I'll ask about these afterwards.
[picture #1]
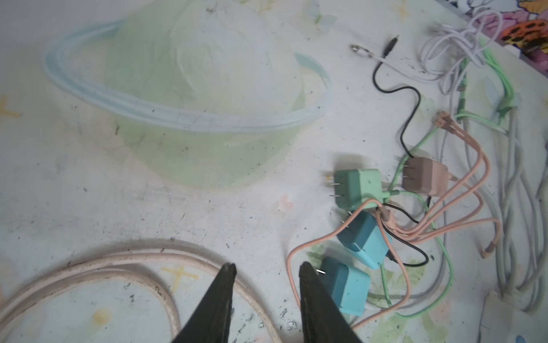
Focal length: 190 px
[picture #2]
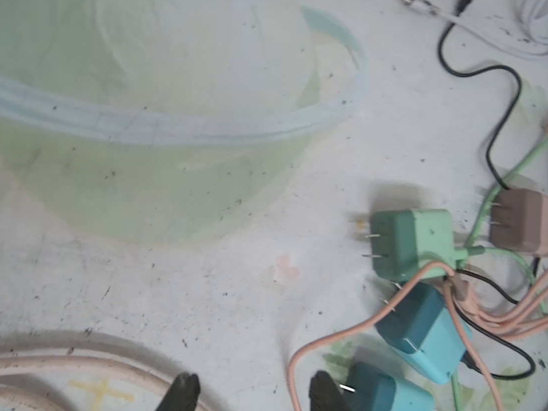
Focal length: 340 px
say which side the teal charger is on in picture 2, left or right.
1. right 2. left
1
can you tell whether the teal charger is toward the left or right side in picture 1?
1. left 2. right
2
